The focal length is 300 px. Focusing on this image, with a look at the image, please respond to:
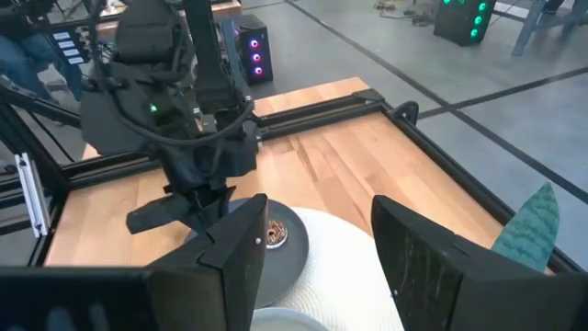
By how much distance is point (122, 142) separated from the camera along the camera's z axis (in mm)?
276

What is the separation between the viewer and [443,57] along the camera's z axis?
283.6 cm

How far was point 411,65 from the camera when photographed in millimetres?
2757

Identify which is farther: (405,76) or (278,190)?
(405,76)

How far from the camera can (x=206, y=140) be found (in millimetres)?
303

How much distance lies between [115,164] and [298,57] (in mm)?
2725

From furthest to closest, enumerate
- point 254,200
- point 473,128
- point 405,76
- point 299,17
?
point 299,17, point 405,76, point 473,128, point 254,200

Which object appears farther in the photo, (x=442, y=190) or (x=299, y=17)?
(x=299, y=17)

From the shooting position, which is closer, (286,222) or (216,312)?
(216,312)

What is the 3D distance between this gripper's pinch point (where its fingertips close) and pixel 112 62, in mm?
253

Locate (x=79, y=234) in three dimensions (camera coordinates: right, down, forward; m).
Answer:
(-0.373, 0.121, 0.511)

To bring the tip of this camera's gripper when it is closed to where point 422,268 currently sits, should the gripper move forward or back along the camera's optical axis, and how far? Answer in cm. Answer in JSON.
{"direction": "back", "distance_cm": 3.5}

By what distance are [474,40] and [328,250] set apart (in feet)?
11.126

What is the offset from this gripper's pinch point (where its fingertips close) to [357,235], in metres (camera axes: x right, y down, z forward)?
(0.087, 0.091, 0.352)

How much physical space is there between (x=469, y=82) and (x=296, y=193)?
2493 mm

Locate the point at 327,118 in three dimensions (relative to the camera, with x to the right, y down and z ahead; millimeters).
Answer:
(76, -109, 694)

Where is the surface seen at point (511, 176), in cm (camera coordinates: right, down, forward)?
(119.2, 6.5, 162.6)

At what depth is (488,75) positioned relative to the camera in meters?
2.504

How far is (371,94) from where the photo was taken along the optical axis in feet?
2.444

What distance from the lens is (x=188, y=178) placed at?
0.329 meters

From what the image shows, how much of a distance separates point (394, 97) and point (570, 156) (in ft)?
3.732

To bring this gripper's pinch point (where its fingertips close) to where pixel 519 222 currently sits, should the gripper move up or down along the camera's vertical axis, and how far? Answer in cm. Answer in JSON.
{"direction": "down", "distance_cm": 2.4}

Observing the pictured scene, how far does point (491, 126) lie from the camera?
1.977 meters

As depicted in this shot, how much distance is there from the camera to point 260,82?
2.676 m

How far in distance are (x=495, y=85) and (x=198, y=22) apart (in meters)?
2.727

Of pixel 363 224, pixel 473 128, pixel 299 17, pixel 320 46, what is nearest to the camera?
pixel 363 224

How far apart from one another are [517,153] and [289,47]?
2.420m
